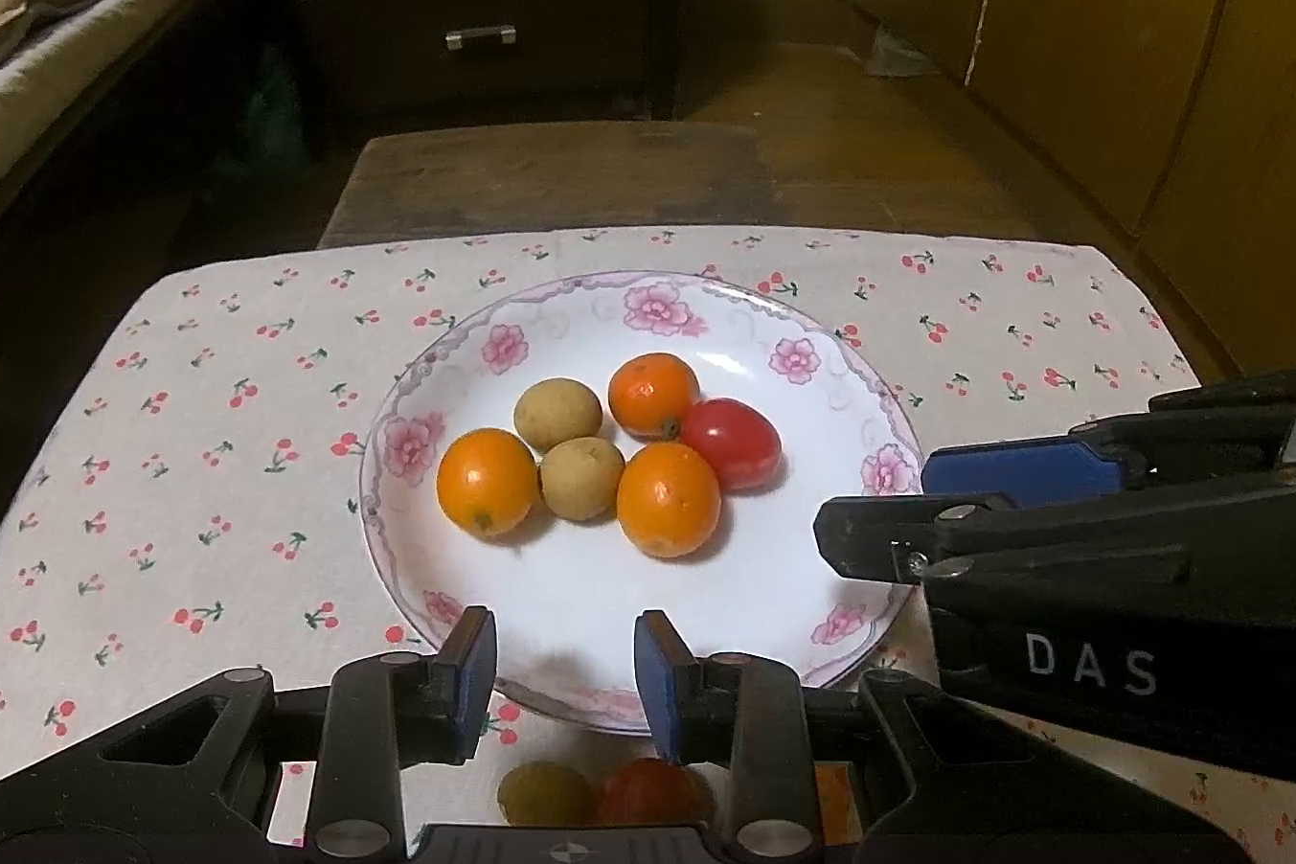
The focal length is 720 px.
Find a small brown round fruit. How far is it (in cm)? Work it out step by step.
Position in the image: (582, 469)
Opposite edges: (569, 519), (589, 437)
Size in the image = √((589 - 569)² + (519 - 437)²) = 84 px
Physical size ≈ 2.8 cm
Distance from the camera = focal length × physical size / size in the image = 720 × 2.8 / 84 = 24.0 cm
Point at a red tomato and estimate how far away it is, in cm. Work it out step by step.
Position in the image: (732, 435)
Opposite edges: (699, 402), (768, 481)
Size in the image = √((768 - 699)² + (481 - 402)²) = 105 px
Physical size ≈ 3.6 cm
Distance from the camera = focal length × physical size / size in the image = 720 × 3.6 / 105 = 24.7 cm
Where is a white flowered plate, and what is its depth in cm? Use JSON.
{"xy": [567, 591], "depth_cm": 23.3}
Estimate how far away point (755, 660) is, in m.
0.110
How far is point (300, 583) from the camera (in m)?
0.241
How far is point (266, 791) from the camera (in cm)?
8.2
